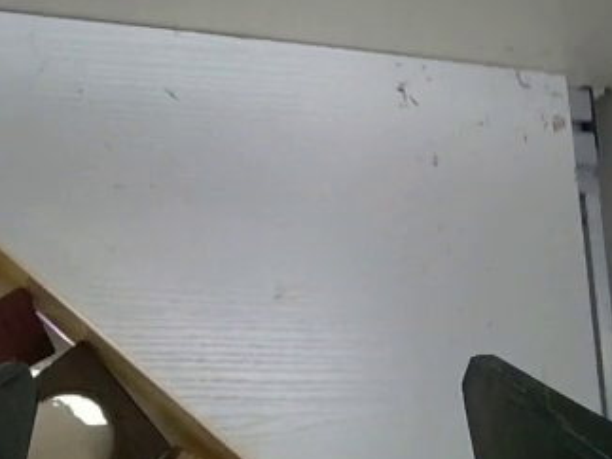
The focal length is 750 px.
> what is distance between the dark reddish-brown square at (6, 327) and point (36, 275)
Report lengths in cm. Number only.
2.5
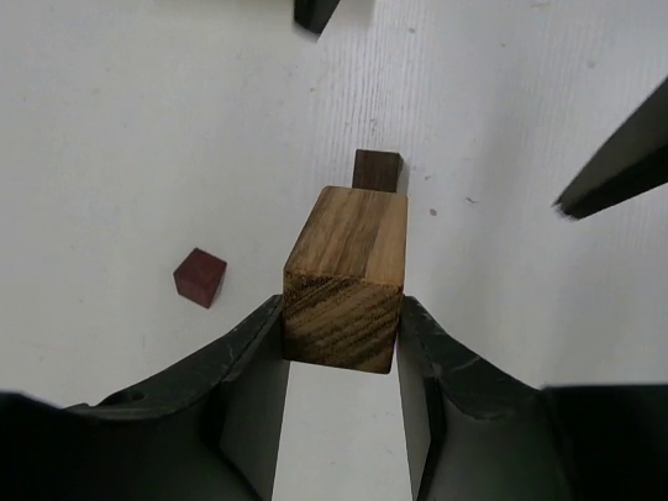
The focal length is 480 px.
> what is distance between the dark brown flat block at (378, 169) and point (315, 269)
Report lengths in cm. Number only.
20.9
